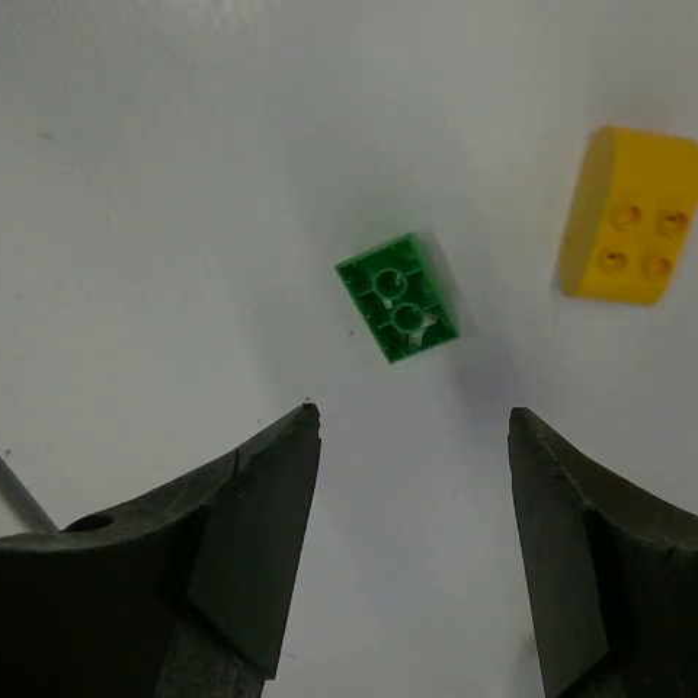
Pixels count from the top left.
<question>When passing the yellow brick at column 634, row 215 over to the green brick at column 399, row 297, does the object travel leftward in the photo? Answer in JSON.</question>
<answer>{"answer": "yes"}</answer>
<question>If a scanner read the photo column by column starting from the left, which would it reach first: the yellow brick at column 634, row 215 or the green brick at column 399, row 297? Answer in JSON.</question>
<answer>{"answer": "the green brick"}</answer>
